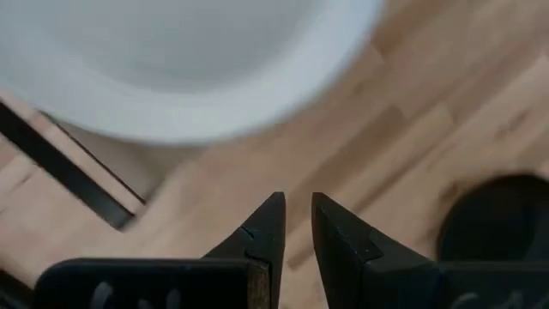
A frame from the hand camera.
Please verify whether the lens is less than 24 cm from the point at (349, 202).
nope
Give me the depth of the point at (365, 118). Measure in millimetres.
329 mm
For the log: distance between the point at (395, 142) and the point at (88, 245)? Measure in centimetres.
37.7 cm
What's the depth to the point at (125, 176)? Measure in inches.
11.8 in
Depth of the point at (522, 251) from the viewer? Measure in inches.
15.9 in
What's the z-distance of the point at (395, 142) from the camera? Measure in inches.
13.5 in
